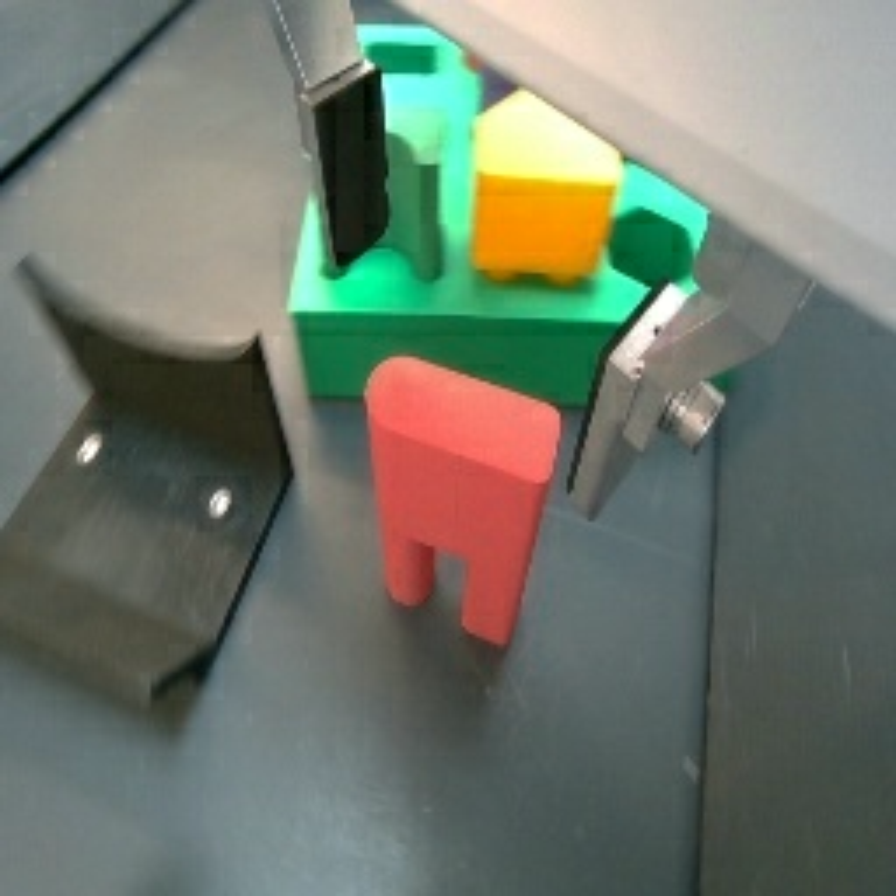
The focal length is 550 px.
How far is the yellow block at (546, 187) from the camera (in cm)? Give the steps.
Actual size ≈ 6.3 cm
Edge pixels: (472, 185), (619, 189)
Apparent size = √((619 − 472)² + (189 − 185)²) = 147 px
Distance = focal length × actual size / apparent size = 550 × 6.3 / 147 = 23.6 cm
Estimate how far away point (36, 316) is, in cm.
33.2
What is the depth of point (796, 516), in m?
0.234
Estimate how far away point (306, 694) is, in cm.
23.3
